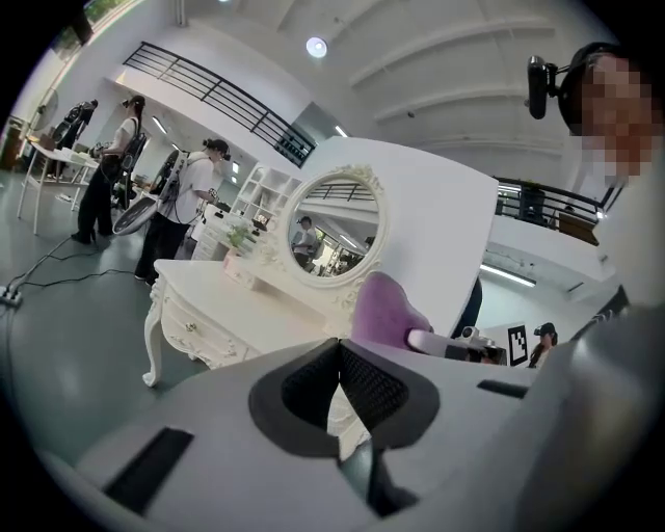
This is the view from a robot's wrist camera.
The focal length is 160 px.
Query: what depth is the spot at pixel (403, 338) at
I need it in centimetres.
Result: About 17.3 centimetres.
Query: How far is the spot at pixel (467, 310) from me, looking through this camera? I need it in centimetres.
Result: About 71.5 centimetres.
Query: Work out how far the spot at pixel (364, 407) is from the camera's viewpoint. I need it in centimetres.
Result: About 7.4 centimetres.
